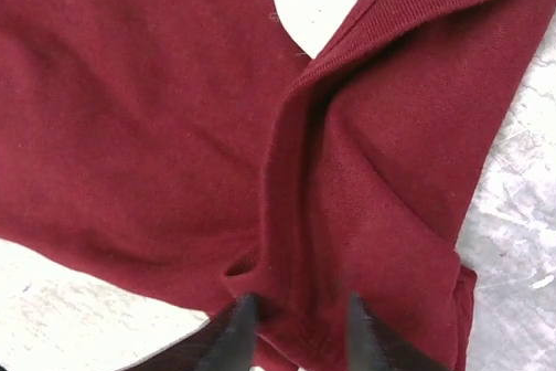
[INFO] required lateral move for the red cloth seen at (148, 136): Left
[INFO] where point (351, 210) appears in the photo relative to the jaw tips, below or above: Above
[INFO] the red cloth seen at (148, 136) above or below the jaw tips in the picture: Above
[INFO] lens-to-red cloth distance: 18.0 centimeters
